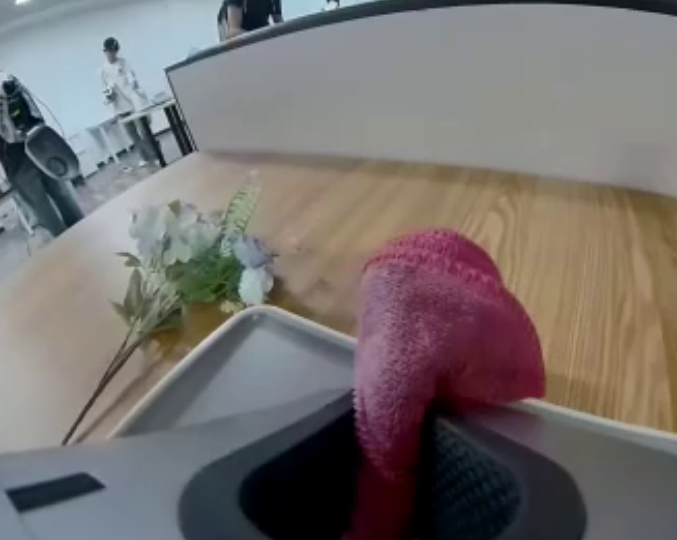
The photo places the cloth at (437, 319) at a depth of 95 mm.
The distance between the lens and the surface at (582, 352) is 194 mm.
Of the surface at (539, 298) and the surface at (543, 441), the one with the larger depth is the surface at (539, 298).
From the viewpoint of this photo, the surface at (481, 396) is 96 mm away.
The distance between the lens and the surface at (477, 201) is 373 mm.
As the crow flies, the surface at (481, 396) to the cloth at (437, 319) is 32 mm.
